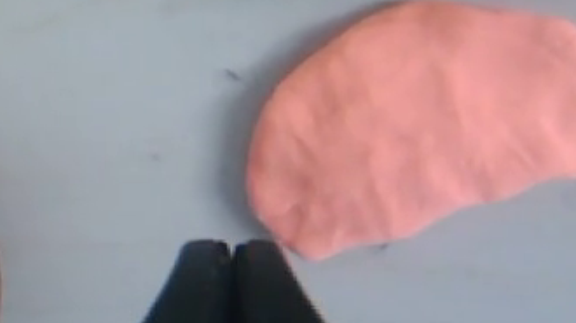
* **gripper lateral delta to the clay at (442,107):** Right: 4cm
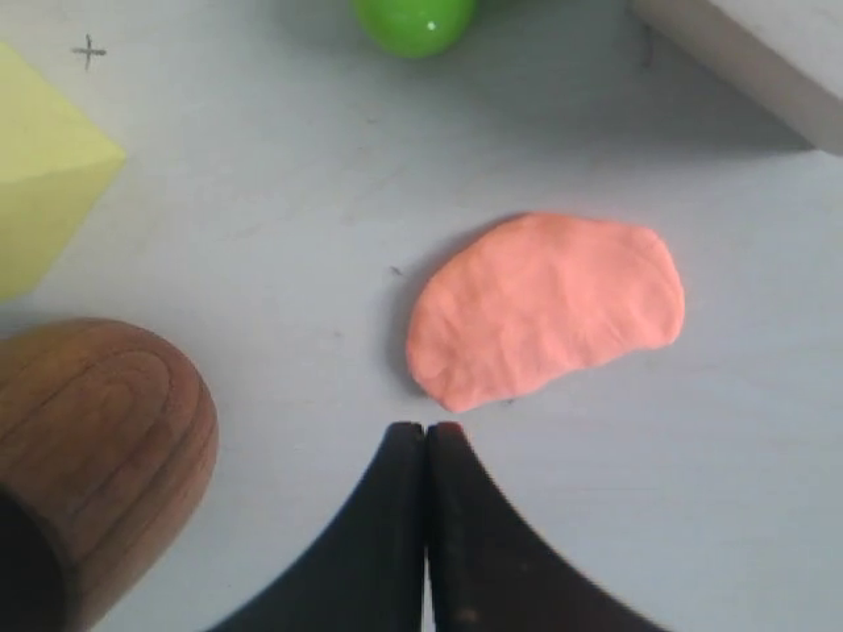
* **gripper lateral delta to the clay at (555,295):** Right: 4cm
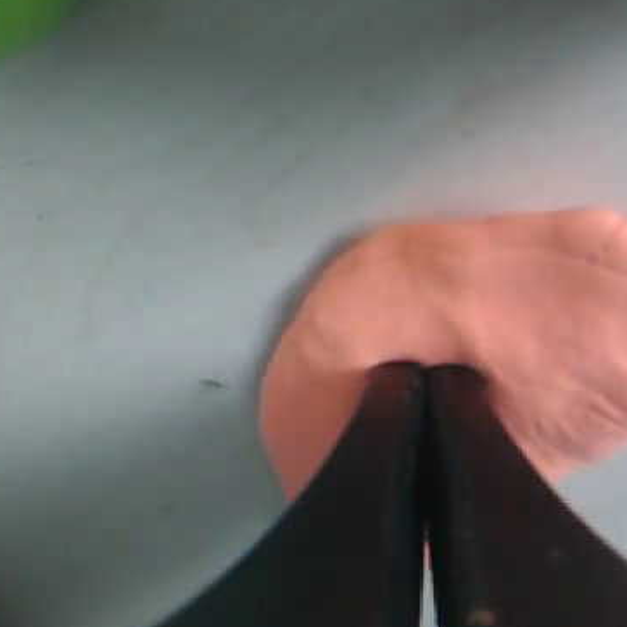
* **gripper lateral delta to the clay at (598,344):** Right: 2cm
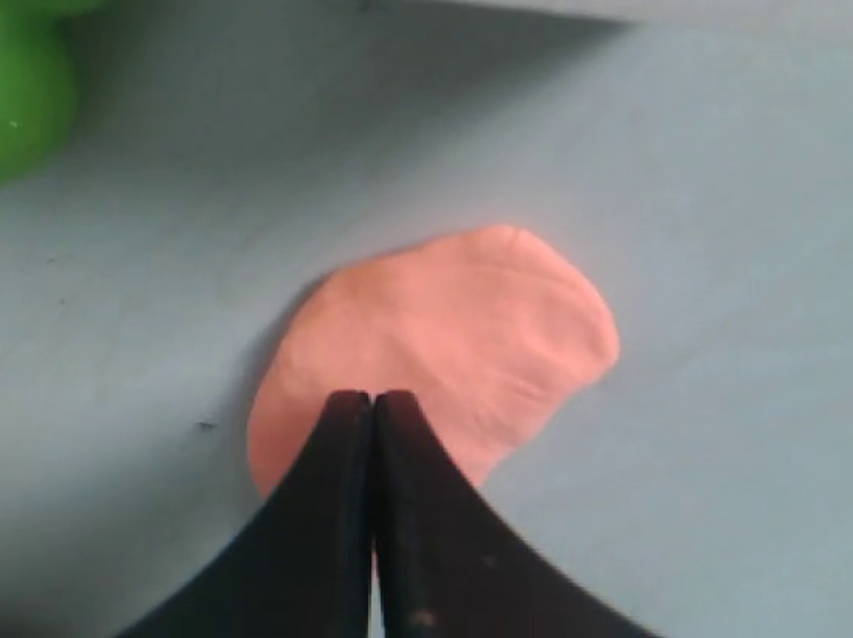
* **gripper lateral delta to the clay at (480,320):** Right: 2cm
